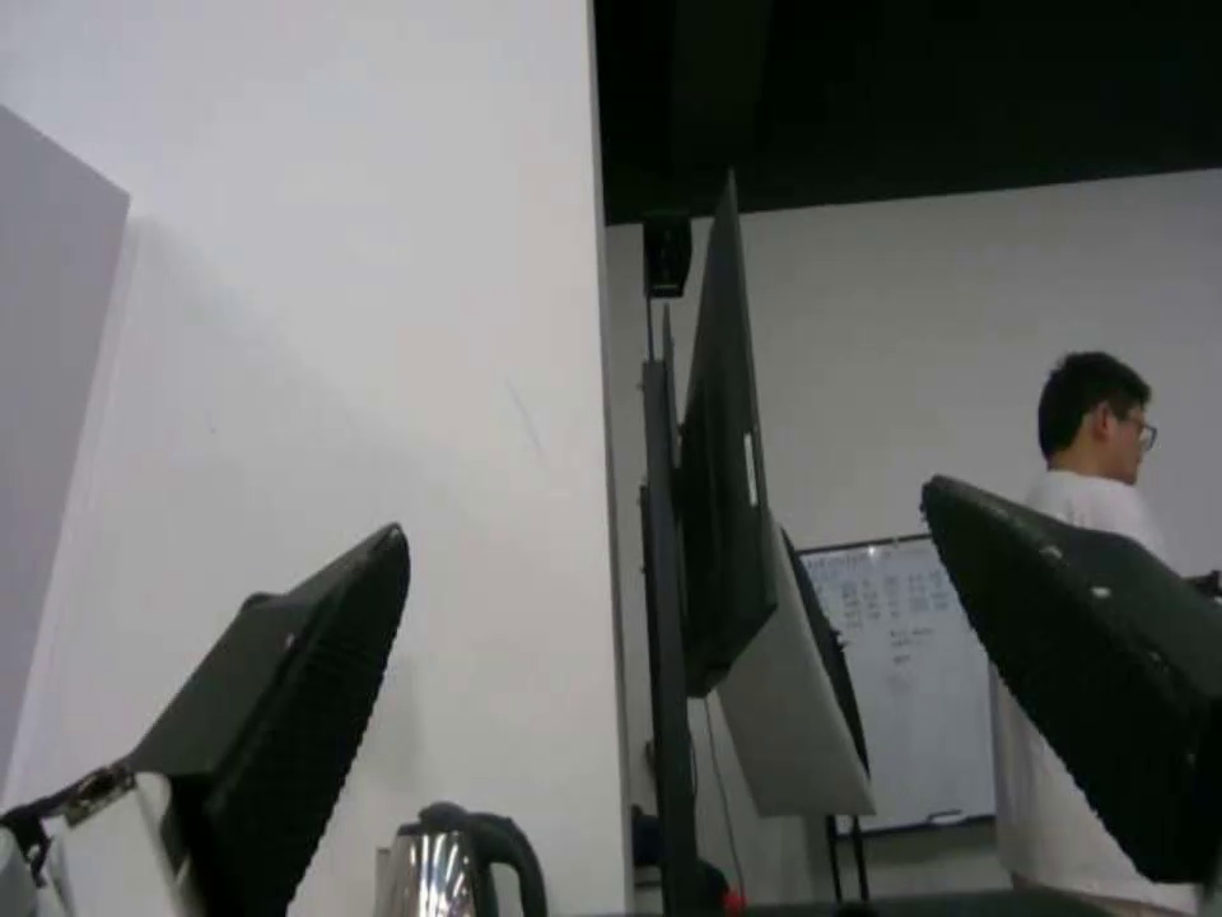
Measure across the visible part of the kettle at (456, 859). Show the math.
Physical size ~ 17.6 cm
Edge pixels: (386, 859), (536, 859)
Size in the image = 536 - 386 = 150 px
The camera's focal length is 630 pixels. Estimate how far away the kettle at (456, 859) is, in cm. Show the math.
Depth = focal length * physical size / size in the image = 630 * 17.6 / 150 = 73.9 cm
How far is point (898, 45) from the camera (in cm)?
354.3
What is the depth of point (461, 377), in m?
1.035
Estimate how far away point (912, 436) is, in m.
3.148
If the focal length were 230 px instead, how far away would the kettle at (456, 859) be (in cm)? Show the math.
Depth = focal length * physical size / size in the image = 230 * 17.6 / 150 = 27.0 cm
